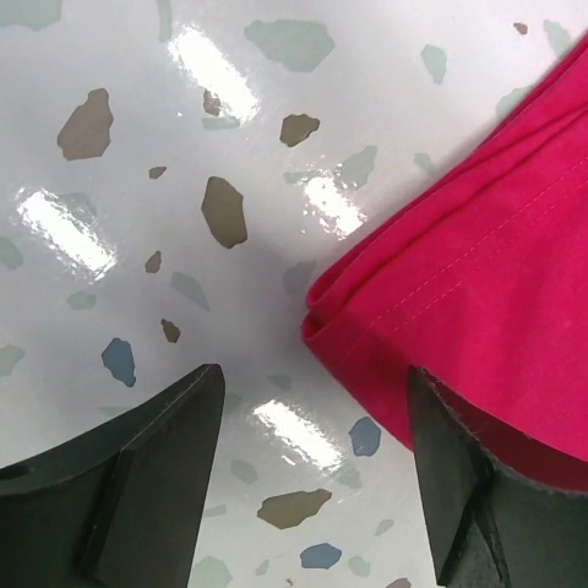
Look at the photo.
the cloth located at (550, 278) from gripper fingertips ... 9 centimetres
